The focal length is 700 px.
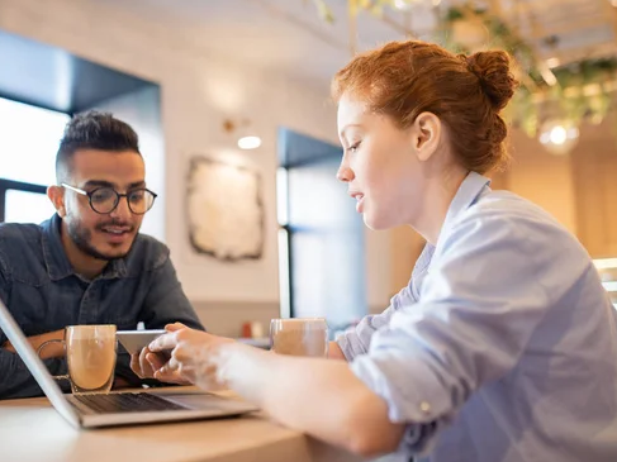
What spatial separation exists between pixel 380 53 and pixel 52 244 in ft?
3.55

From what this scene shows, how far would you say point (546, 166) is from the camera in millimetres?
7929

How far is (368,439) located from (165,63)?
16.0ft

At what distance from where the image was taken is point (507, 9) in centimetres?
536

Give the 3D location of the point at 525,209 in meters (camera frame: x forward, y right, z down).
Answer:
(0.98, 0.30, -0.03)

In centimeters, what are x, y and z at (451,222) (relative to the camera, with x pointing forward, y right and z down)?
(113, 23, -1)

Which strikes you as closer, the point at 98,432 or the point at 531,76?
the point at 98,432

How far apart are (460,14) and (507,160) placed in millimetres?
3753

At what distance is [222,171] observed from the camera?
5708 mm

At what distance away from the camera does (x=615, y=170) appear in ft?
25.2

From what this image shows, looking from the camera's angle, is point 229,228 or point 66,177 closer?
point 66,177

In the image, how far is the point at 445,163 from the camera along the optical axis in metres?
1.21

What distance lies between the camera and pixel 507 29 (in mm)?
5104

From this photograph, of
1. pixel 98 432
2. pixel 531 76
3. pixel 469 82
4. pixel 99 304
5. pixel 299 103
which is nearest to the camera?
pixel 98 432

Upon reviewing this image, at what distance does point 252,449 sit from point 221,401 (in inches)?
13.5

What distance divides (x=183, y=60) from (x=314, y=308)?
2906mm

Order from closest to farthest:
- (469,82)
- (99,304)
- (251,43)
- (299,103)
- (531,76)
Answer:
1. (469,82)
2. (99,304)
3. (531,76)
4. (251,43)
5. (299,103)

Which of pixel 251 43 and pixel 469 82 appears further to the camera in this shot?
pixel 251 43

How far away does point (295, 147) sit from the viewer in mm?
6931

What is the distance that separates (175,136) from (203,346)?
14.6 ft

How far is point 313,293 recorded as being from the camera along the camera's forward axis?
23.6 feet

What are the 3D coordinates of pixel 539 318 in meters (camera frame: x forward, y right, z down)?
(0.89, 0.29, 0.11)

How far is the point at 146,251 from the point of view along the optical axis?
6.71ft
